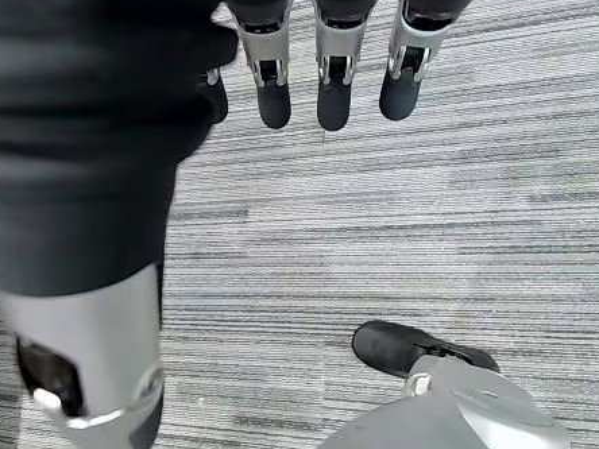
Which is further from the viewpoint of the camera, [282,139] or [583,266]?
[282,139]

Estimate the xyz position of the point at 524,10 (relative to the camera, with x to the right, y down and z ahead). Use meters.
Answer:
(0.337, -0.323, 0.644)

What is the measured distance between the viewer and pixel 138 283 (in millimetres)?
64

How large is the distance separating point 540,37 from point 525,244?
0.310 m

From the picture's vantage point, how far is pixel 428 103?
0.658 meters

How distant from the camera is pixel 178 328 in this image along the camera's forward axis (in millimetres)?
705

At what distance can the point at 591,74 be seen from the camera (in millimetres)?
605

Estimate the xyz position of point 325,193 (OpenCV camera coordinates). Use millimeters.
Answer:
(40, -50, 675)

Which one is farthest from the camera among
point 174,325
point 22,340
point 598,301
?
point 174,325

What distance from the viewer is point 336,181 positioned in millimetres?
673

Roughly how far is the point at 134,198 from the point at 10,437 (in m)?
0.954

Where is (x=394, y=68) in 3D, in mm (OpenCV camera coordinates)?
(34, -57, 155)

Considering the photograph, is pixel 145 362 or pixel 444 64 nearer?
pixel 145 362

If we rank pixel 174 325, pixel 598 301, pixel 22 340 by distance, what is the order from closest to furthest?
pixel 22 340, pixel 598 301, pixel 174 325

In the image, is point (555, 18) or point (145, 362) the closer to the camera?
point (145, 362)

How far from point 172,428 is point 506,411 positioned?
563mm

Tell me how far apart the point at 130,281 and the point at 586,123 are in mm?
696

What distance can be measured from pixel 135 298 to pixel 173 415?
71.2 cm

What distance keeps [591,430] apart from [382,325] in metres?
0.288

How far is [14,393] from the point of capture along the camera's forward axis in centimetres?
77.9

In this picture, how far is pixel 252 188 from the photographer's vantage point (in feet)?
2.336

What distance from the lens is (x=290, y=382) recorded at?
2.098ft

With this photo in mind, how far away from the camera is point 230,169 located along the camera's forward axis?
0.731 metres
